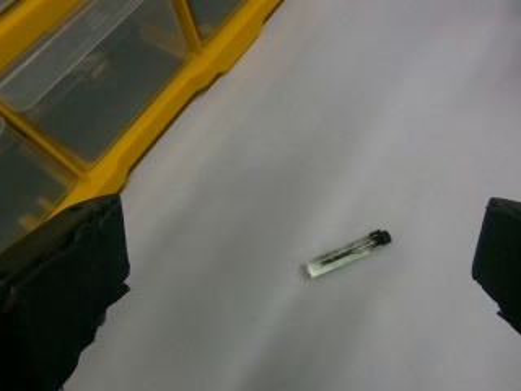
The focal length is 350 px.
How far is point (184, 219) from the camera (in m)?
0.23
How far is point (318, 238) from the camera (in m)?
0.22
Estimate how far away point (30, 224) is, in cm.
20.6
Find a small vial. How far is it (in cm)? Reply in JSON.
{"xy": [349, 253], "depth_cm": 20.5}
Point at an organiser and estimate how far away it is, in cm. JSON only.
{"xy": [80, 83], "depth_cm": 19.4}
